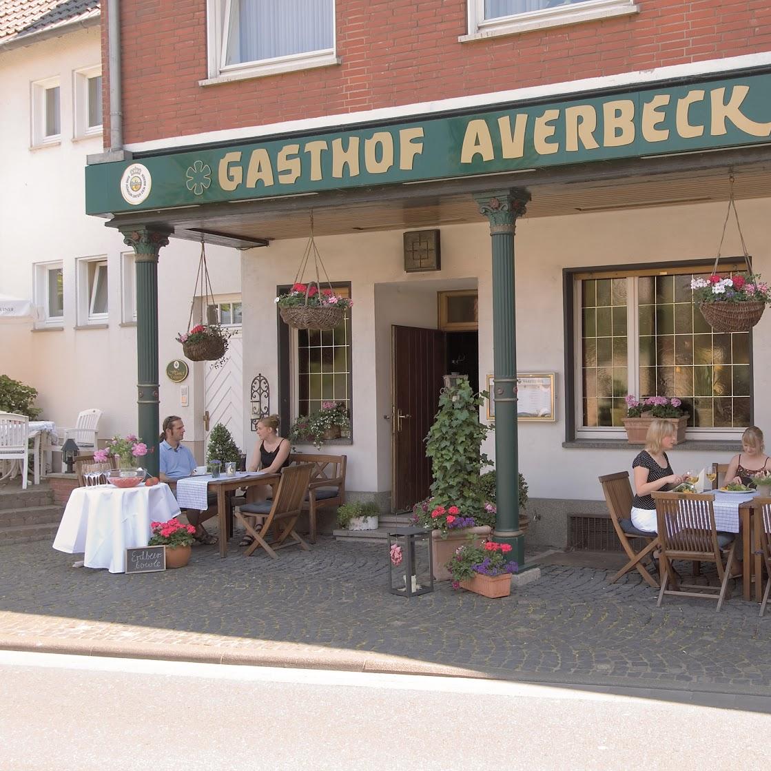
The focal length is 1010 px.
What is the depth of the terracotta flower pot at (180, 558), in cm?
1011.7
